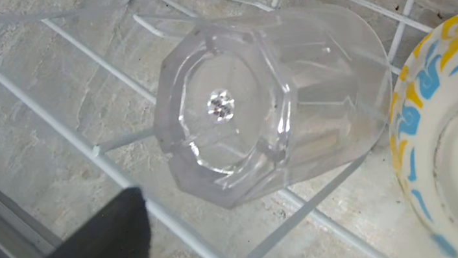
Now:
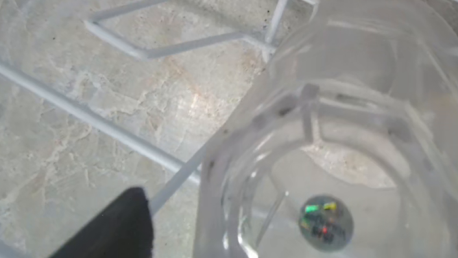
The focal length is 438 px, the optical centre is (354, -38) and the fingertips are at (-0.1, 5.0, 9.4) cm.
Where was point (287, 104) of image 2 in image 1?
[198, 28]
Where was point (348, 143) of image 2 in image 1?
[231, 54]
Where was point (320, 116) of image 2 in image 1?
[217, 36]
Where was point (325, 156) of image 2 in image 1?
[222, 64]
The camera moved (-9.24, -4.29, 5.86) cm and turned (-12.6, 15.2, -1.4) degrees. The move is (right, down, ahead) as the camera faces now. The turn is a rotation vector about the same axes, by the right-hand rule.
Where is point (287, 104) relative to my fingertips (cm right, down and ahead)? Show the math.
Same point in image 1: (198, 28)
Lens distortion: small
With the camera's turn undone = (198, 28) rotated by (12.6, -15.2, 1.4) degrees = (51, -73)
Disparity in x = 51 − 287 = -236 px
Pixels from centre = 51 − 354 = -303 px
Depth = (focal length × move right − pixels from centre × move ahead) ÷ disparity = (438 × (-9.24) − (-303) × 5.86) ÷ (-236) = (-4047.12 − (-1775.58)) ÷ (-236) = -2271.54 ÷ (-236) = 9.6 cm
Right of the camera ≈ -1.5 cm
Down from the camera ≈ 2.9 cm
Offset = (right, down, depth) − fingertips = (-1.5, 2.9, 9.6) − (-0.1, 5.0, 9.4) = (-1.4, -2.1, 0.2) cm
Between the fingers? no
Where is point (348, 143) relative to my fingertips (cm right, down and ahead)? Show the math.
Same point in image 1: (231, 54)
Lens distortion: small
With the camera's turn undone = (231, 54) rotated by (12.6, -15.2, 1.4) degrees = (95, -44)
Disparity in x = 95 − 348 = -253 px
Pixels from centre = 95 − 354 = -259 px
Depth = (focal length × move right − pixels from centre × move ahead) ÷ disparity = (438 × (-9.24) − (-259) × 5.86) ÷ (-253) = (-4047.12 − (-1517.74)) ÷ (-253) = -2529.38 ÷ (-253) = 10.0 cm
Right of the camera ≈ -0.1 cm
Down from the camera ≈ 3.9 cm
Offset = (right, down, depth) − fingertips = (-0.1, 3.9, 10.0) − (-0.1, 5.0, 9.4) = (0.0, -1.1, 0.6) cm
Between the fingers? maybe
